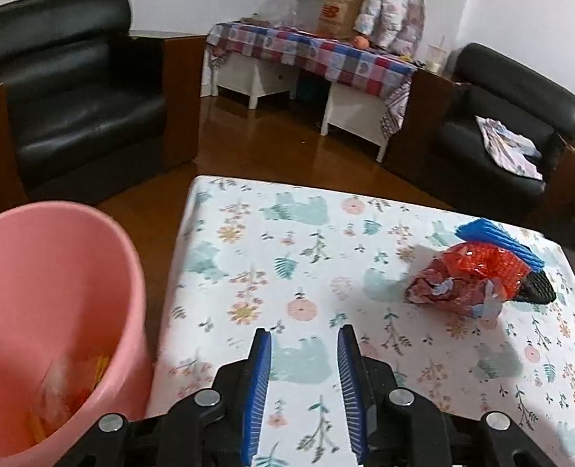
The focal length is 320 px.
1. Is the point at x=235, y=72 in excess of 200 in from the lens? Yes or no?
No
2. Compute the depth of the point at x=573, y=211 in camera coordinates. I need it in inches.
From the viewpoint of this photo, the point at x=573, y=211 is 38.1 in away.
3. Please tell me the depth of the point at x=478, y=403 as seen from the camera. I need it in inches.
From where the picture was taken, the point at x=478, y=403 is about 7.5 in away.
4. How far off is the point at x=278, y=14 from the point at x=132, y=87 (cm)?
distance from the point at x=132, y=87 to the point at x=278, y=14 is roughly 109.2 cm
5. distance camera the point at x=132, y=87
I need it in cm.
The point at x=132, y=87 lies at roughly 103.7 cm from the camera.
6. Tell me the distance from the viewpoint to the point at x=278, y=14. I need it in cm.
The z-distance from the camera to the point at x=278, y=14 is 162.7 cm.
